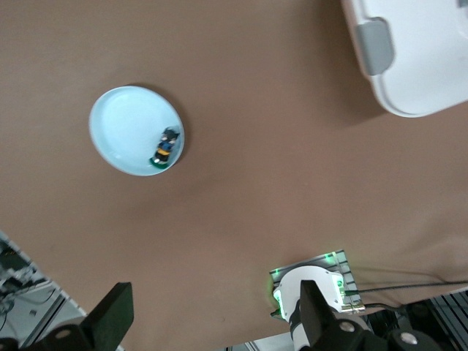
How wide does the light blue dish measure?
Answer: 18.8 centimetres
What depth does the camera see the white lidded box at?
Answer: 35.7 centimetres
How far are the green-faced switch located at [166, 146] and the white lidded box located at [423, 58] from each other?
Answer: 42.8 centimetres
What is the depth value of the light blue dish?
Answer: 56.8 centimetres
